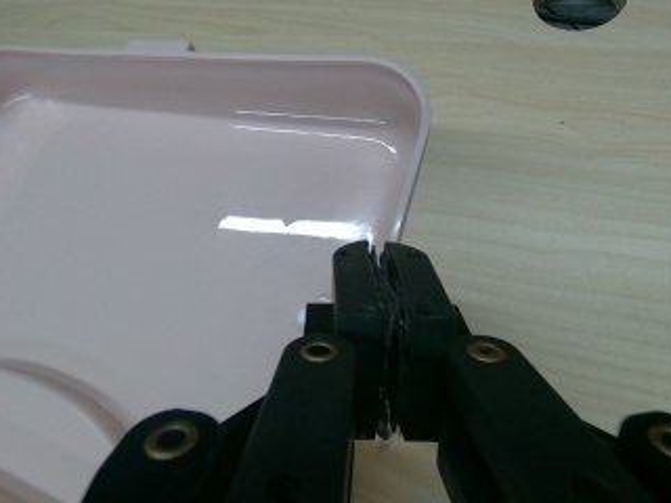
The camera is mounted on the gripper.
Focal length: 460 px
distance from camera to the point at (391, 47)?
28.7 cm.
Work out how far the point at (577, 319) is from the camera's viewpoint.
20.7 cm.
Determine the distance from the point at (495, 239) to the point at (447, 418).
17.0 cm.
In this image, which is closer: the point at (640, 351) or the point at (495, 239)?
The point at (640, 351).
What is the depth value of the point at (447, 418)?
7.5 cm.
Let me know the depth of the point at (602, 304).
20.6 cm.
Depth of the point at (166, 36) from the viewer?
34.7 cm.
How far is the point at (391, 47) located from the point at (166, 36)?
17.8 cm.
